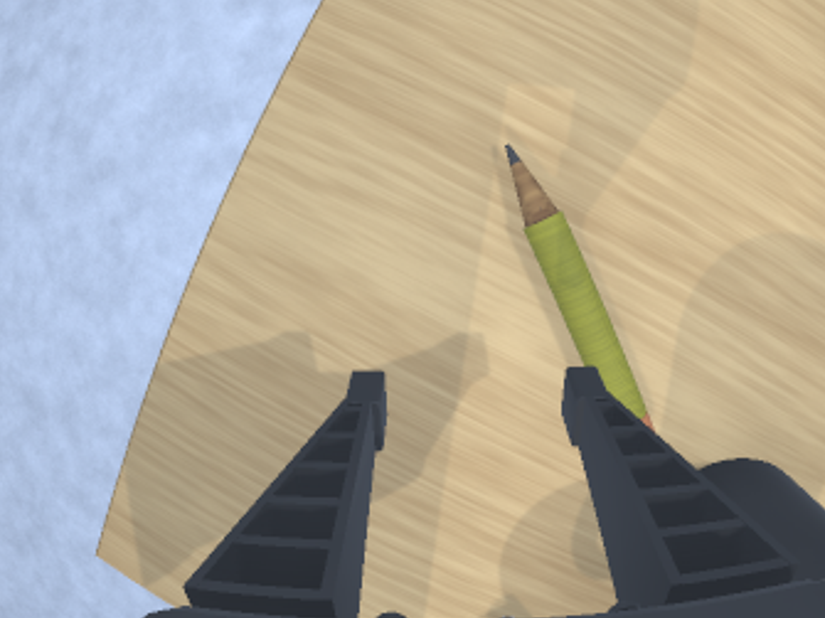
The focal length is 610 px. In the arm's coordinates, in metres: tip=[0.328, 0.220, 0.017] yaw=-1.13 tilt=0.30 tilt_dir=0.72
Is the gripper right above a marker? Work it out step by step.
Marker: pixel (575, 289)
Where the gripper would land: (478, 352)
Error right in the picture ≈ 0.032 m
Error up in the picture ≈ 0.024 m
Picture right, in the arm's axes = (cos(yaw), sin(yaw)) = (cos(-1.13), sin(-1.13)) = (0.427, -0.904)
Picture up, in the arm's axes = (-sin(yaw), cos(yaw)) = (0.904, 0.427)
Move = error right × picture right + error up × picture up = 0.032 × (0.427, -0.904) + 0.024 × (0.904, 0.427) = (0.035, -0.019) m
Goal = tip + move = (0.328, 0.220) + (0.035, -0.019) = (0.363, 0.201) m
Distance to move = √(0.035² + (-0.019)²) = 0.040 m
Lined up (within 0.02 m)? 0.040 ≥ 0.02, so no
